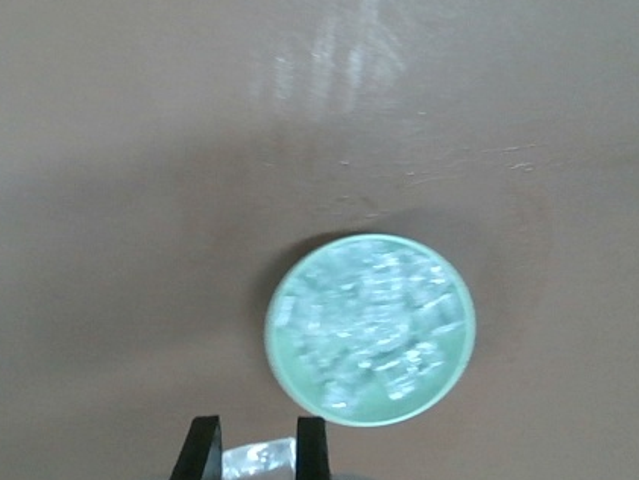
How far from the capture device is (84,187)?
0.405 meters

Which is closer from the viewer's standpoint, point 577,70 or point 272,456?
point 272,456

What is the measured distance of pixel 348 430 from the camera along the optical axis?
461 millimetres

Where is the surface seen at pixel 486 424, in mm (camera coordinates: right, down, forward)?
(131, 145, 466)

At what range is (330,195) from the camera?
0.416 metres

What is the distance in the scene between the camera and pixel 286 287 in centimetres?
37.6

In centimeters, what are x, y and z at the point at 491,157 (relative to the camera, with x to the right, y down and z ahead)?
(12.0, -5.8, 41.6)

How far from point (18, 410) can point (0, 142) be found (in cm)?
20.5

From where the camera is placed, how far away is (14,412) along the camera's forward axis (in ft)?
1.451

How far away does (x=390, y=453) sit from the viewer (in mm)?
468

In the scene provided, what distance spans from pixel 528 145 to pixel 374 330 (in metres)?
0.169

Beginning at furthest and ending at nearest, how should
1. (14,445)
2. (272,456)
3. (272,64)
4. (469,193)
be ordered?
(14,445) > (469,193) > (272,64) > (272,456)

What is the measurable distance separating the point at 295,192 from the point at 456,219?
117mm

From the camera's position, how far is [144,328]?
1.418 ft

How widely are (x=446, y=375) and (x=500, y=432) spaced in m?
0.110

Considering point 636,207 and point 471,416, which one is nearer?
point 636,207

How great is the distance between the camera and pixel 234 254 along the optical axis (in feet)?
1.386

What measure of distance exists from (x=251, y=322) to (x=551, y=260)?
0.226 metres

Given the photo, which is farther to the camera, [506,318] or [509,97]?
[506,318]

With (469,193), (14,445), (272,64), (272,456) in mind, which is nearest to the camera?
(272,456)

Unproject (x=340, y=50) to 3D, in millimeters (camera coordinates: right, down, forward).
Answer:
(14, -127, 393)

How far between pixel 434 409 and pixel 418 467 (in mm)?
52

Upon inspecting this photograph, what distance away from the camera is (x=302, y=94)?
399 mm
